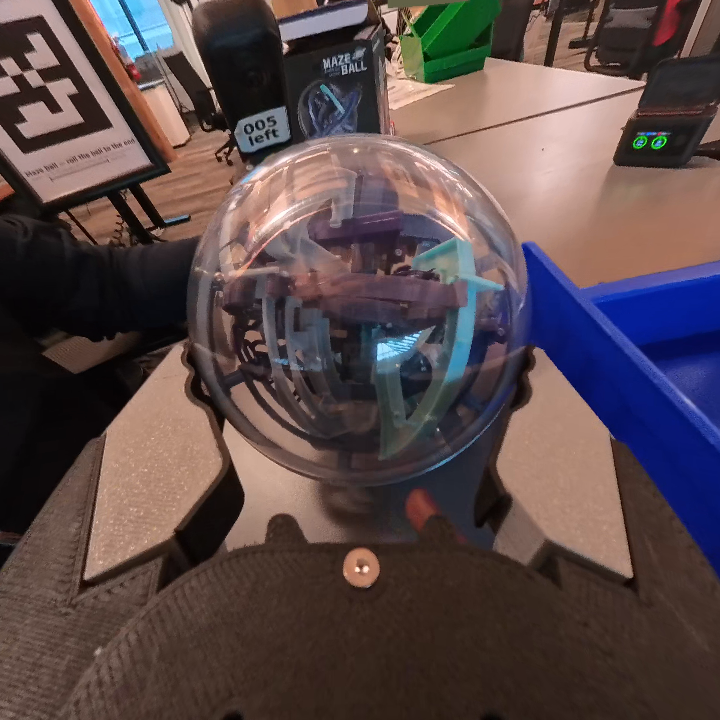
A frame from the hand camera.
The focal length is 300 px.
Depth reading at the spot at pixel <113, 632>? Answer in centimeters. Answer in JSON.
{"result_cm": 4.6}
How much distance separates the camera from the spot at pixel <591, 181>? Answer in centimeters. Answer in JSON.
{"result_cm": 38.1}
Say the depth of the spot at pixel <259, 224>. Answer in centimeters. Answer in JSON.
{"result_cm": 10.8}
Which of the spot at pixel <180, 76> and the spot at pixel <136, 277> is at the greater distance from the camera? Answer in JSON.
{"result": "spot at pixel <180, 76>"}
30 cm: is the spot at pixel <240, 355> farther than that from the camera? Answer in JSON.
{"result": false}
